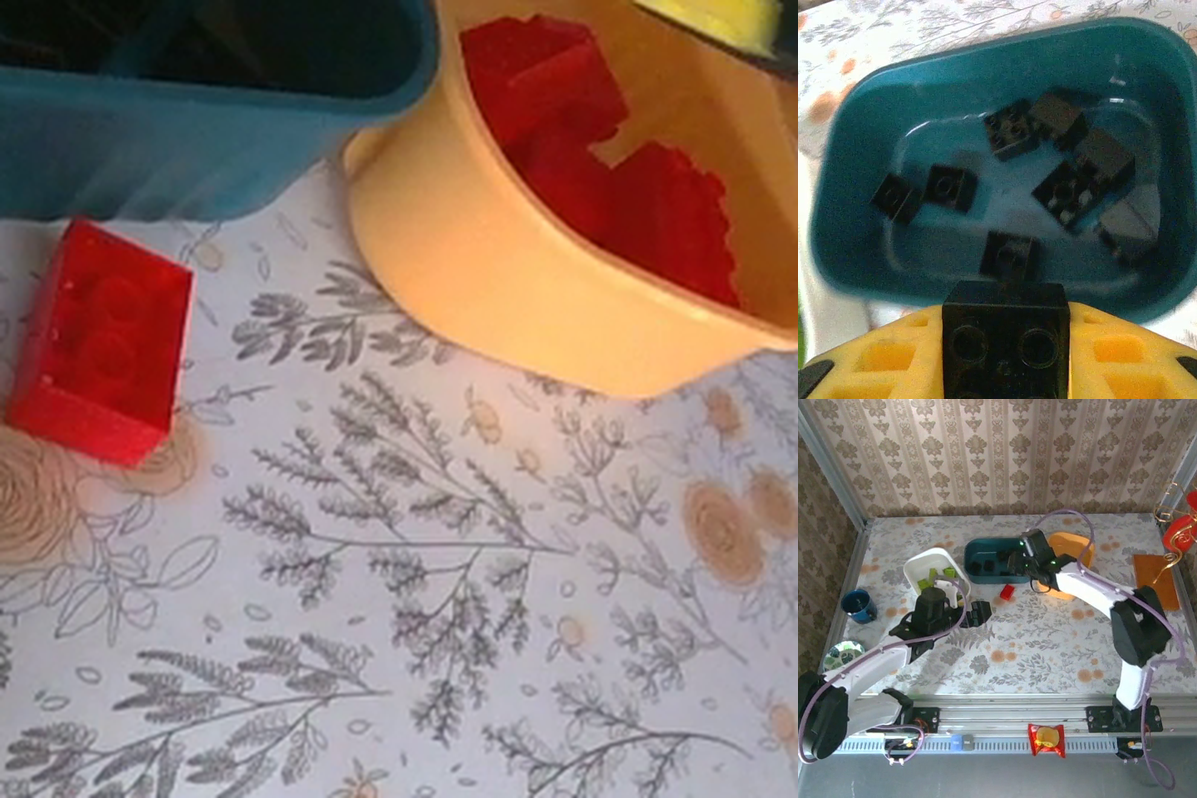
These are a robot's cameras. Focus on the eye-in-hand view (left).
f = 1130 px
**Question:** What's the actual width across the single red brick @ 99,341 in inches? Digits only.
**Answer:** 1.4

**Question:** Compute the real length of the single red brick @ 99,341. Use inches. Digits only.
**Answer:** 2.0

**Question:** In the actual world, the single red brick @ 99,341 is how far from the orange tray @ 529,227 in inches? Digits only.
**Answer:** 4.6

